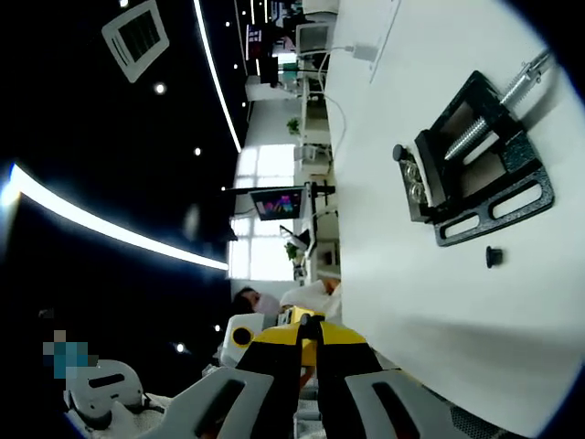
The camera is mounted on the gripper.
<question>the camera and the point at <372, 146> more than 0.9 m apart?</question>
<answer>No.</answer>
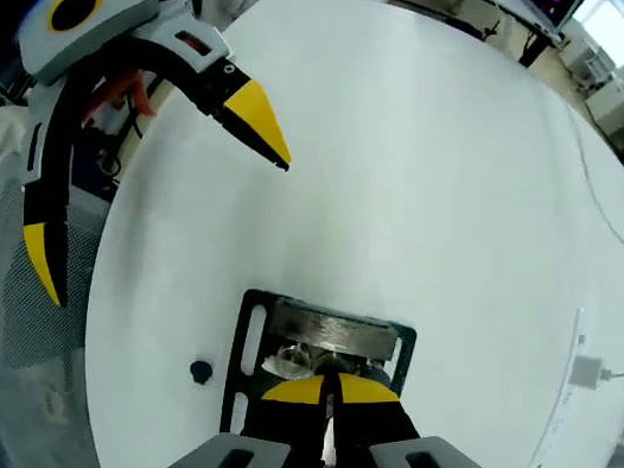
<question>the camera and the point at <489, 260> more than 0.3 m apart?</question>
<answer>No.</answer>
